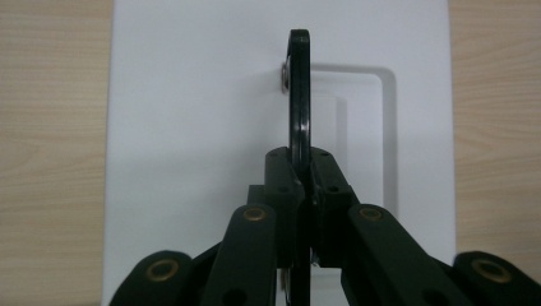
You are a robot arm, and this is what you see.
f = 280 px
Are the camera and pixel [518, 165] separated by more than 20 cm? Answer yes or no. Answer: yes
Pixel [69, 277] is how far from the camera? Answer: 27.0 cm or so.
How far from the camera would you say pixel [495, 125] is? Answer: Maybe 32.7 cm.
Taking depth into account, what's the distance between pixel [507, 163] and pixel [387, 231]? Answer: Close to 37.0 cm.
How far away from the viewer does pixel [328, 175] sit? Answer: Maybe 8.8 cm.
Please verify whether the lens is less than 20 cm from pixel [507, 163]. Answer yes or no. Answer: no
